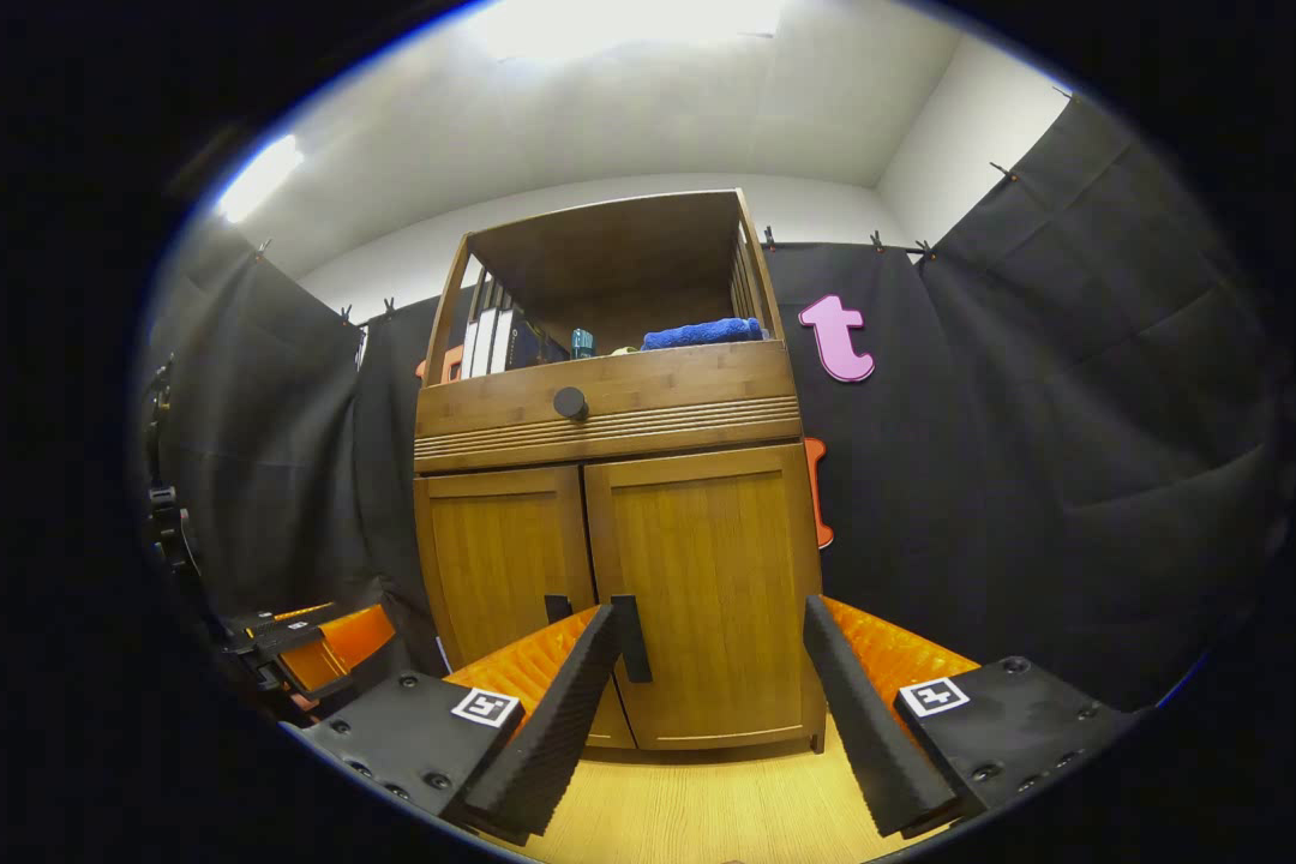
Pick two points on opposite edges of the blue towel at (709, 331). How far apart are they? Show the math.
True size ~ 17.6 cm
Edge pixels: (645, 338), (759, 327)
Apparent size = sqrt((759 - 645)**2 + (338 - 327)**2) = 115 px
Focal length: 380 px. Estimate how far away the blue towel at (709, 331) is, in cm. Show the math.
Depth = focal length * true size / apparent size = 380 * 17.6 / 115 = 58.2 cm
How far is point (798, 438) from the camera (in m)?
0.488
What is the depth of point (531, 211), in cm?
184.5
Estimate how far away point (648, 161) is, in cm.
189.2
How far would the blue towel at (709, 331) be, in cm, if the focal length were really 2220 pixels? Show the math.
Depth = focal length * true size / apparent size = 2220 * 17.6 / 115 = 339.8 cm
